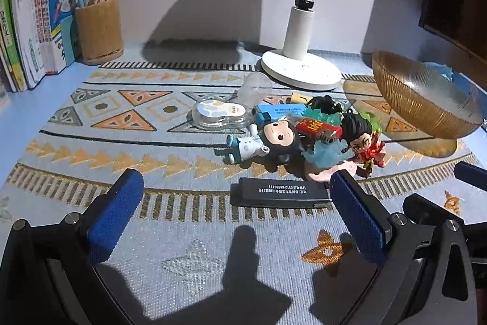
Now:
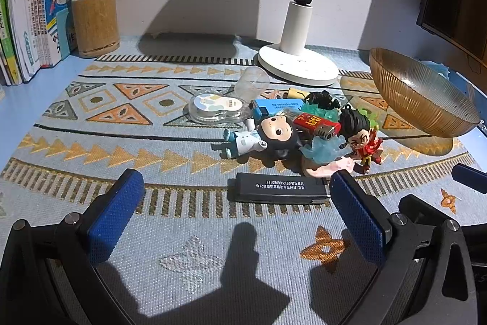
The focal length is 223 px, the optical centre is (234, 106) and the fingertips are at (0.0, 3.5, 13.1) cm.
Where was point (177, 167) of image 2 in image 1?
[180, 172]
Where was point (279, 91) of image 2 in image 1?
[282, 96]
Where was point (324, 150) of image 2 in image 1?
[326, 154]
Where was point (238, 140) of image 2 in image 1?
[241, 145]
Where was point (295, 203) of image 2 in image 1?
[297, 207]
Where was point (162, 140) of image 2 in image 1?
[166, 146]
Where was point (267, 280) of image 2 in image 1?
[268, 283]
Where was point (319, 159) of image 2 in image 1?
[321, 163]
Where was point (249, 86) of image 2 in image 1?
[252, 91]
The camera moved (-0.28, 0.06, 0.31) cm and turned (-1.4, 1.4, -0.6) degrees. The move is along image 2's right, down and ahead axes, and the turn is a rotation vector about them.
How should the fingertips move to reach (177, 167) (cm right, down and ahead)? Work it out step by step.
Same point in image 1: (180, 172)
Lens distortion: small
Without the rotation = (180, 172) rotated by (1.4, -1.4, 0.6) degrees = (174, 166)
Parallax in x = 174 − 177 = -3 px, too small to triangulate
Depth ≈ 18.7 cm
Right of the camera ≈ -5.1 cm
Down from the camera ≈ 5.4 cm
From the fingertips = (right, down, depth) − fingertips = (-5.1, 5.4, 18.7) − (0.0, 3.5, 13.1) = (-5.1, 1.9, 5.6) cm
Between the fingers? no
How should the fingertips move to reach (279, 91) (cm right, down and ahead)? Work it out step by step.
Same point in image 1: (282, 96)
Lens distortion: small
Without the rotation = (282, 96) rotated by (1.4, -1.4, 0.6) degrees = (277, 91)
Parallax in x = 277 − 279 = -2 px, too small to triangulate
Depth ≈ 32.0 cm
Right of the camera ≈ 6.6 cm
Down from the camera ≈ -2.2 cm
From the fingertips = (right, down, depth) − fingertips = (6.6, -2.2, 32.0) − (0.0, 3.5, 13.1) = (6.6, -5.7, 18.9) cm
Between the fingers? no
